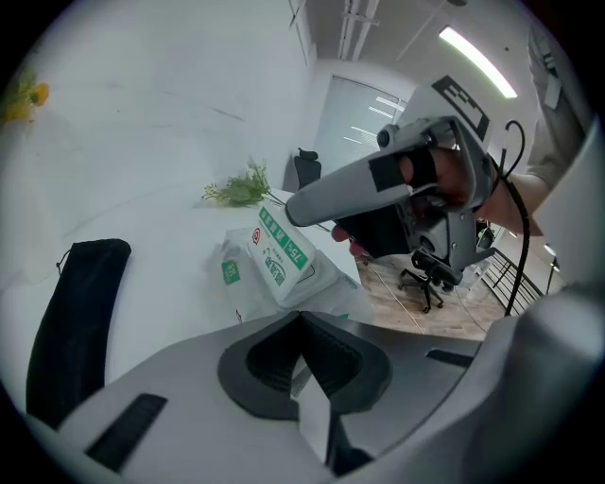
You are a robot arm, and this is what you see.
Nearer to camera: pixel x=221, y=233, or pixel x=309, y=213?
Pixel x=309, y=213, I think.

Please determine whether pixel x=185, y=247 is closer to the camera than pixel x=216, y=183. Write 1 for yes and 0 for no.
1

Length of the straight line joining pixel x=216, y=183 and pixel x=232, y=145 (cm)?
They're about 54.8 centimetres apart.

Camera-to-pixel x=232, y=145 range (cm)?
The depth is 64.4 centimetres.

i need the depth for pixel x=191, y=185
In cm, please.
Roughly 42.3 centimetres from the viewpoint.

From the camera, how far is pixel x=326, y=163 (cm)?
That's 205.5 centimetres.

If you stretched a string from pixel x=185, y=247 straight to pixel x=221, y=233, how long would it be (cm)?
Approximately 6.8 centimetres.

